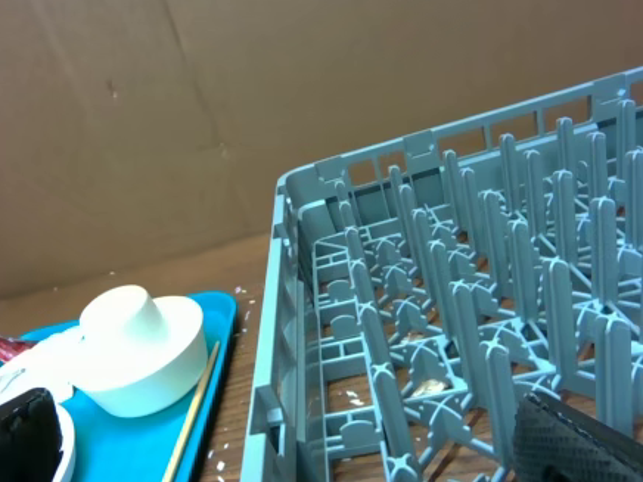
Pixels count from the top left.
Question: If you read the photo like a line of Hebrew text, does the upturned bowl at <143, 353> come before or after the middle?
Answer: after

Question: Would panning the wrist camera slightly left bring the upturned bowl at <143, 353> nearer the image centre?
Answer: yes

